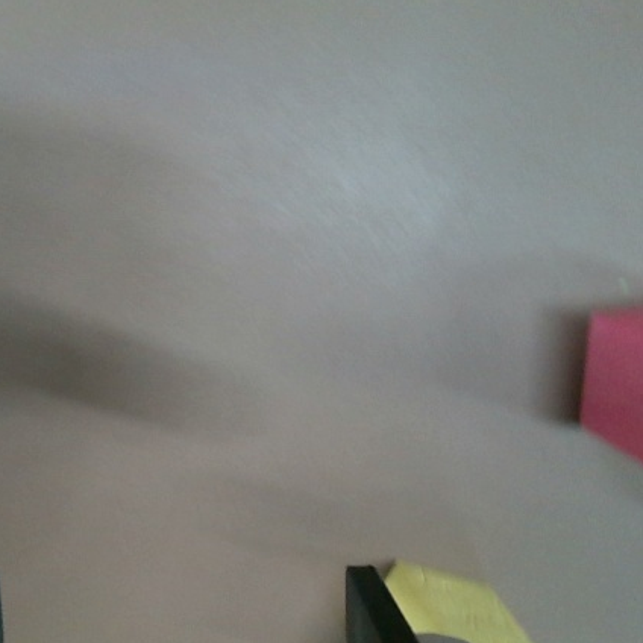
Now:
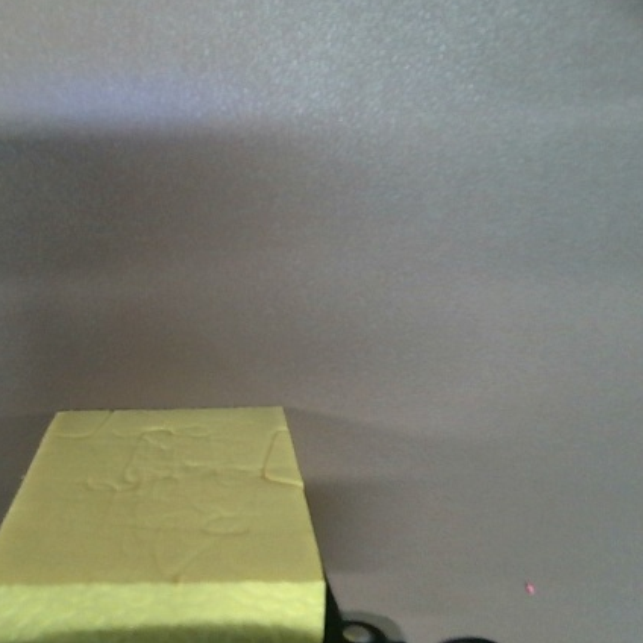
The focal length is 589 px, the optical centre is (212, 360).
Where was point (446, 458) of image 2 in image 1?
[546, 632]
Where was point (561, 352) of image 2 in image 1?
[608, 601]
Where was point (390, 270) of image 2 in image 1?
[564, 552]
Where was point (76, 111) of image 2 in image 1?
[489, 462]
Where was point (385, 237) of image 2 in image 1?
[569, 540]
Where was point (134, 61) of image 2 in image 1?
[519, 453]
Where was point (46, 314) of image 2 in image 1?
[428, 529]
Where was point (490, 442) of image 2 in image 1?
[566, 629]
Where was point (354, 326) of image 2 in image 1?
[540, 569]
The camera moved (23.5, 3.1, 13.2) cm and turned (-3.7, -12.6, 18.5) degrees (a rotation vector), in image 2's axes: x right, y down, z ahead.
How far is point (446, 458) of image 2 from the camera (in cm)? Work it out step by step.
Match in image 1: (546, 632)
Lens distortion: small
Without the rotation = (546, 632) rotated by (3.7, 12.6, -18.5) degrees = (813, 473)
Shift in x = 813 - 446 = 367 px
Pixels from centre = 813 - 212 = 601 px
Depth = (focal length * move right - pixels from centre * move ahead) / shift = (589 * 23.5 - 601 * 13.2) / 367 = (13841.5 - 7933.2) / 367 = 5908.3 / 367 = 16.1 cm
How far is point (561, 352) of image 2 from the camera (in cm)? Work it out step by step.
Match in image 1: (608, 601)
Lens distortion: small
Without the rotation = (608, 601) rotated by (3.7, 12.6, -18.5) degrees = (888, 418)
Shift in x = 888 - 561 = 327 px
Pixels from centre = 888 - 212 = 676 px
Depth = (focal length * move right - pixels from centre * move ahead) / shift = (589 * 23.5 - 676 * 13.2) / 327 = (13841.5 - 8923.2) / 327 = 4918.3 / 327 = 15.0 cm
